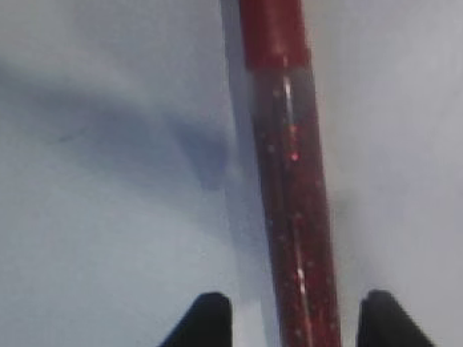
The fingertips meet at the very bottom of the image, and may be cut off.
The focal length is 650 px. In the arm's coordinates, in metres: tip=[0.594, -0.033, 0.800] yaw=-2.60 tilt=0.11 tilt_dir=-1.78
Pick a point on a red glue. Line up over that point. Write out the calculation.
Red glue: at (288, 174)
Going straight down, the gripper lands at: (286, 279)
Gap right in the picture ≈ 0.001 m
Gap up in the picture ≈ 0.024 m
Picture right, in the arm's axes = (cos(yaw), sin(yaw)) = (cos(-2.60), sin(-2.60)) = (-0.857, -0.516)
Picture up, in the arm's axes = (-sin(yaw), cos(yaw)) = (0.516, -0.857)
Move = gap right * picture right + gap up * picture up = 0.001 * (-0.857, -0.516) + 0.024 * (0.516, -0.857) = (0.012, -0.021) m
Goal = tip + move = (0.594, -0.033) + (0.012, -0.021) = (0.606, -0.054) m
Distance to move = sqrt(0.012^2 + (-0.021)^2) = 0.024 m
Lined up already (within 0.02 m)? 0.024 >= 0.02, so no
